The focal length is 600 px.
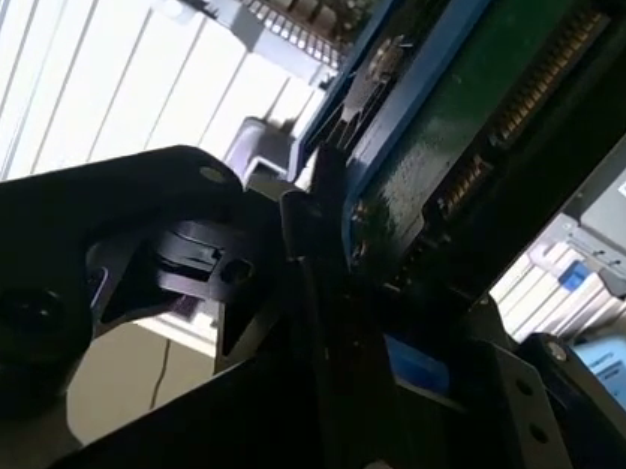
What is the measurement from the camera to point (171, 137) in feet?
1.735

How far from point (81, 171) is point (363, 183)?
60 millimetres

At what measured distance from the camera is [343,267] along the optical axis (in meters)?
0.104

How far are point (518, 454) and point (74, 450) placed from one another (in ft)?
0.188

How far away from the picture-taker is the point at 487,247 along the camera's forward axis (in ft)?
0.355

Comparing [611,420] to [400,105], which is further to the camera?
[400,105]

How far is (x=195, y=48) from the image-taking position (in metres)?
0.485

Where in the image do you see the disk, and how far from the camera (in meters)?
(472, 108), 0.105 meters

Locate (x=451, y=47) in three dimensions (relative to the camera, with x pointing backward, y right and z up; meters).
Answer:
(-0.116, 0.028, 0.037)

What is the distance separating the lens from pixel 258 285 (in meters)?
0.114

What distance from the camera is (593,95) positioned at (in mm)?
92

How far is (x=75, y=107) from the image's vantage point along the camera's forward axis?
0.521 metres

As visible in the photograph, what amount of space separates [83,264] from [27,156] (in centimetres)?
53.0

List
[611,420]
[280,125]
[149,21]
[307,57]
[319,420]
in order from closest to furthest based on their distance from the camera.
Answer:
[319,420]
[611,420]
[307,57]
[149,21]
[280,125]

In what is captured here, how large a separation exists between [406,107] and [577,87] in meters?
0.040

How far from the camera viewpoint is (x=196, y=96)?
19.96 inches

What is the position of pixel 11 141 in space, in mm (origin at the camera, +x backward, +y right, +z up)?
(-545, -270, 83)

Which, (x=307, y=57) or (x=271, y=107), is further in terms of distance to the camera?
(x=271, y=107)
